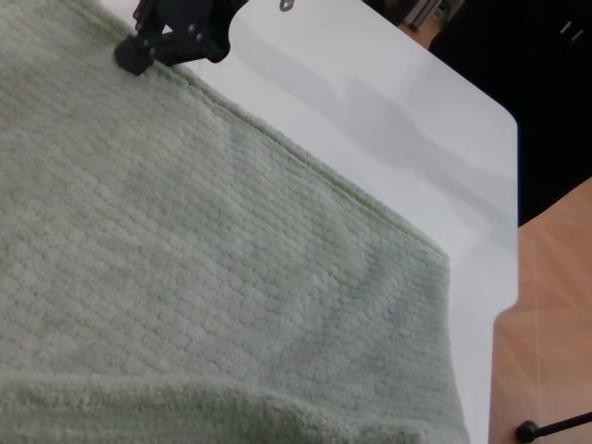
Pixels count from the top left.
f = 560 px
The spot at pixel x=190, y=188 is at a depth of 351 mm.
The camera is separated from the spot at pixel x=247, y=361 by 291 mm.
Of the spot at pixel x=269, y=200 and the spot at pixel x=360, y=390, the one nearer the lens is the spot at pixel x=360, y=390.
The distance of the spot at pixel x=448, y=170 from the spot at pixel x=360, y=390 is about 327 mm.
In the real scene, the spot at pixel x=269, y=200 and the spot at pixel x=190, y=188 are separated by 57 mm, point to point.
In camera coordinates, the spot at pixel x=310, y=116 has a depth of 504 mm.
